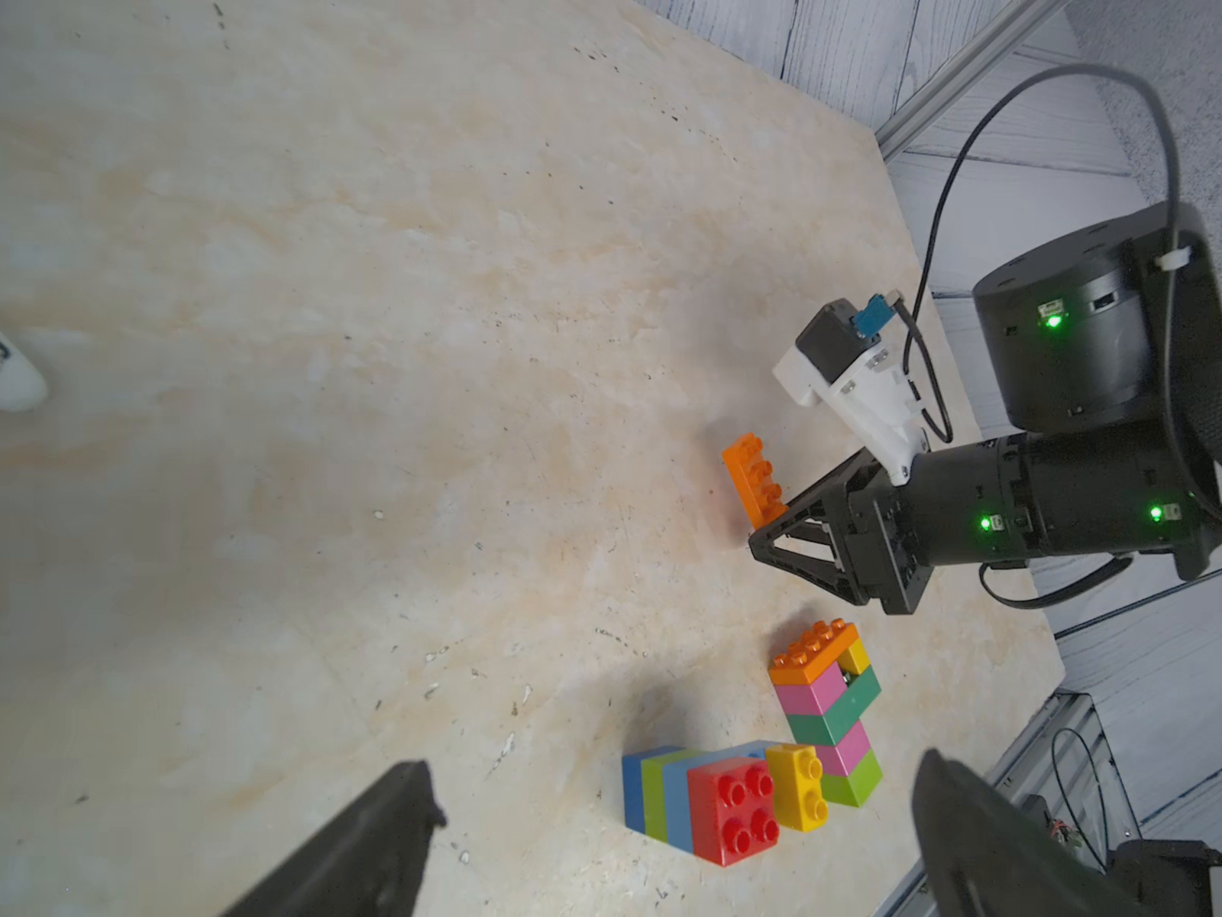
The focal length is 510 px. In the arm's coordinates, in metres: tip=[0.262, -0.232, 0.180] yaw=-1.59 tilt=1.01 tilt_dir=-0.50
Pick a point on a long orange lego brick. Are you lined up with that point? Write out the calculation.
Long orange lego brick: pixel (825, 641)
Spot straight below the gripper: (437, 737)
Gap right in the image ≈ 0.229 m
Gap up in the image ≈ 0.048 m
Image right, in the arm's axes = (cos(yaw), sin(yaw)) = (cos(-1.59), sin(-1.59)) = (-0.019, -1.000)
Image up, in the arm's axes = (-sin(yaw), cos(yaw)) = (1.000, -0.019)
Move = gap right · image right + gap up · image up = 0.229 · (-0.019, -1.000) + 0.048 · (1.000, -0.019) = (0.044, -0.230) m
Goal = tip + move = (0.262, -0.232) + (0.044, -0.230) = (0.306, -0.462) m
Length of the move = √(0.044² + (-0.230)²) = 0.234 m
Lined up (within 0.02 m)? 0.234 ≥ 0.02, so no
